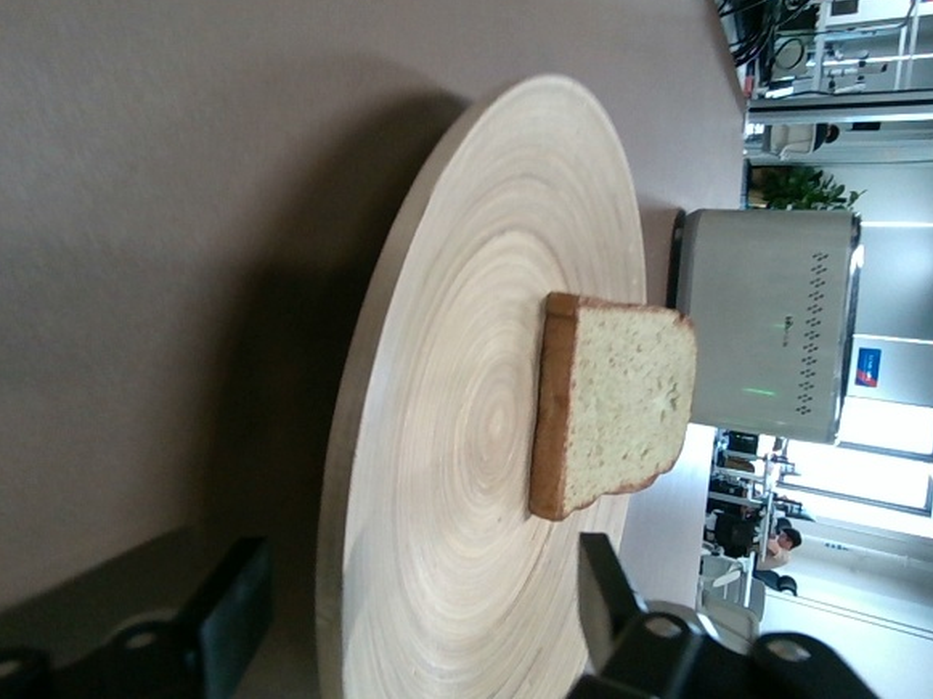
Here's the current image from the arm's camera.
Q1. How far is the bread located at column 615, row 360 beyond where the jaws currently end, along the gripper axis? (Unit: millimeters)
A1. ~177 millimeters

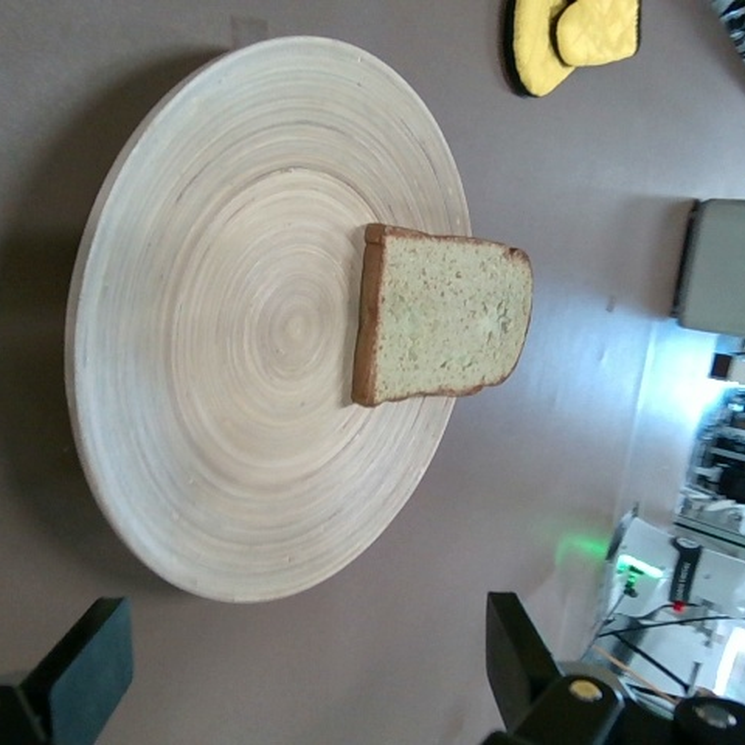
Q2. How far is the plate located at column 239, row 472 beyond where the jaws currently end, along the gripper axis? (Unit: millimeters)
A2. ~169 millimeters

